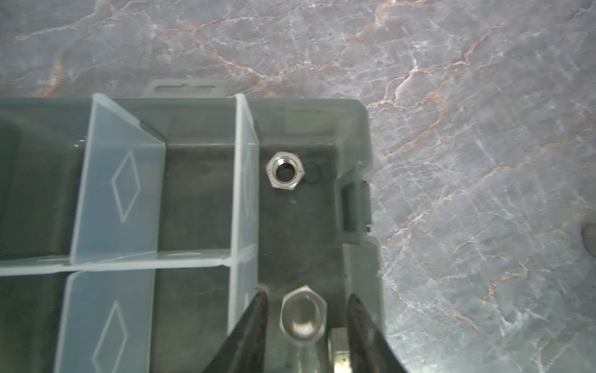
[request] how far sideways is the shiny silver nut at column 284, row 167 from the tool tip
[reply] Probably 1.3 centimeters to the left.
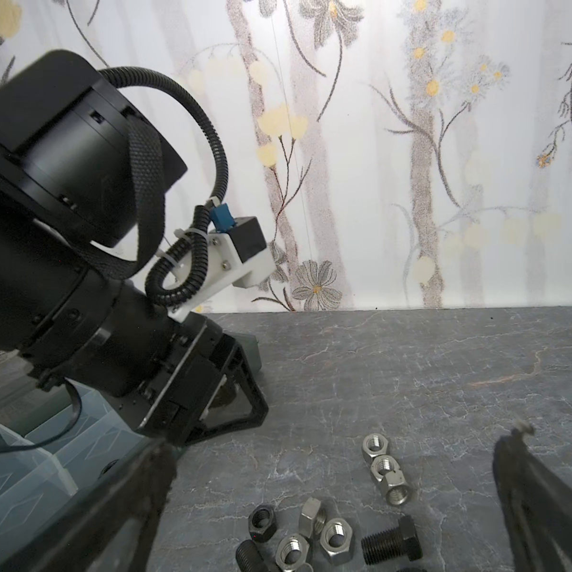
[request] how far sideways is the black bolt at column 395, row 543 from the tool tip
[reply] Probably 4.9 centimeters to the right.
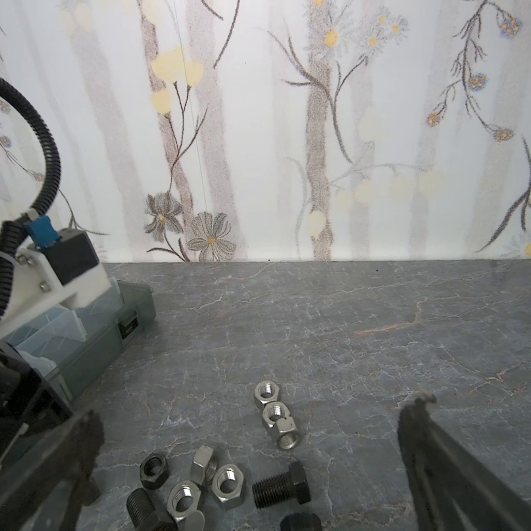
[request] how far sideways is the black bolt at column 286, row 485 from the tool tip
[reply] Probably 3.1 centimeters to the right.
